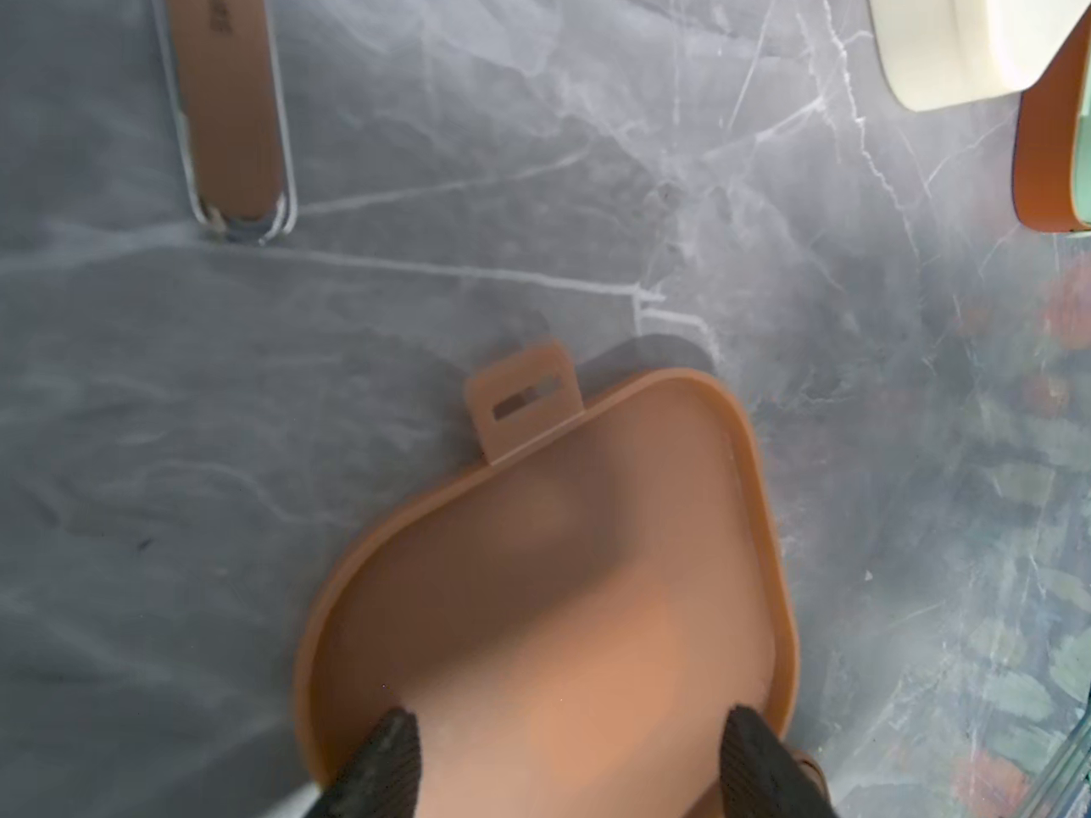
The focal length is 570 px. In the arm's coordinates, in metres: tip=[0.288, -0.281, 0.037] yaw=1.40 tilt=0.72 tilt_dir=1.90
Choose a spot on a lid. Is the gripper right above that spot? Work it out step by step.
Lid: pixel (567, 573)
Spot straight below the gripper: (519, 680)
Gap right in the image ≈ 0.011 m
Gap up in the image ≈ 0.018 m
Image right, in the arm's axes = (cos(yaw), sin(yaw)) = (cos(1.40), sin(1.40)) = (0.170, 0.985)
Image up, in the arm's axes = (-sin(yaw), cos(yaw)) = (-0.985, 0.170)
Move = gap right · image right + gap up · image up = 0.011 · (0.170, 0.985) + 0.018 · (-0.985, 0.170) = (-0.016, 0.014) m
Goal = tip + move = (0.288, -0.281) + (-0.016, 0.014) = (0.272, -0.267) m
Distance to move = √((-0.016)² + 0.014²) = 0.021 m
Lined up (within 0.02 m)? 0.021 ≥ 0.02, so no
